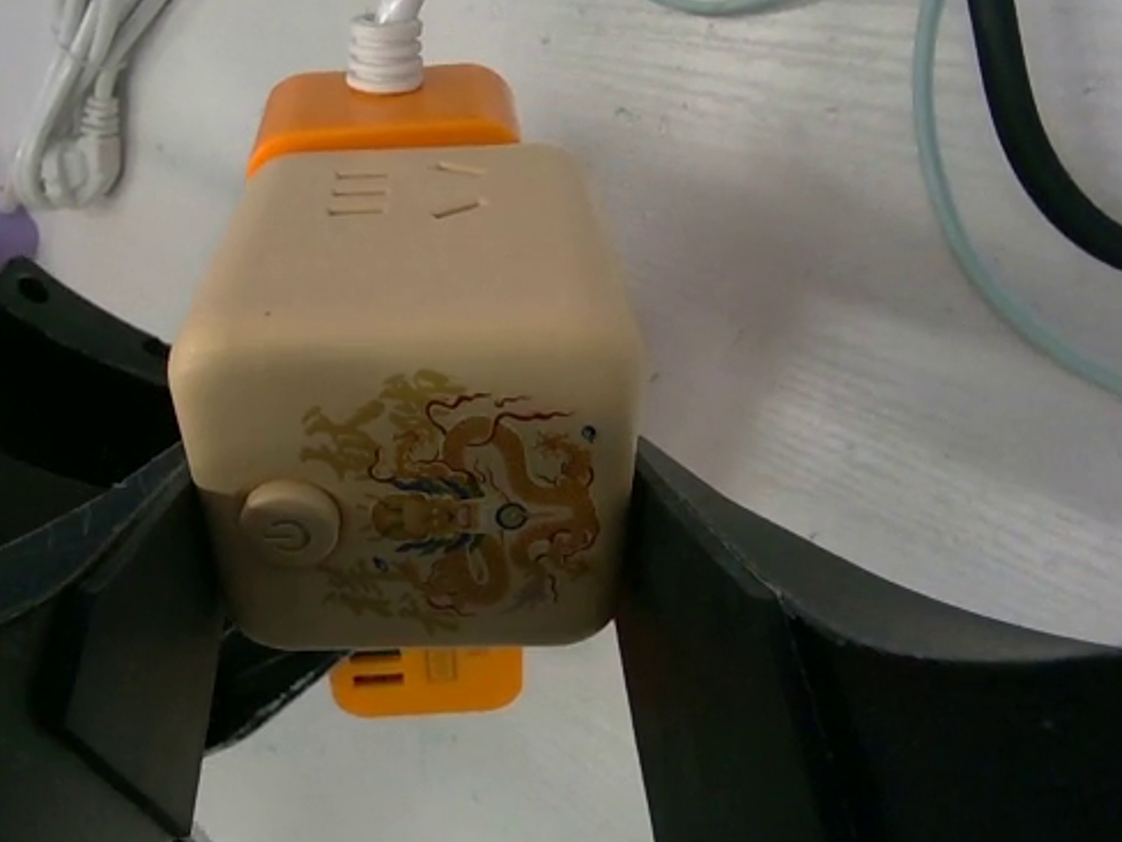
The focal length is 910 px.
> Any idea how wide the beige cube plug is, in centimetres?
5
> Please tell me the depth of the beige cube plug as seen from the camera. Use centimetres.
10
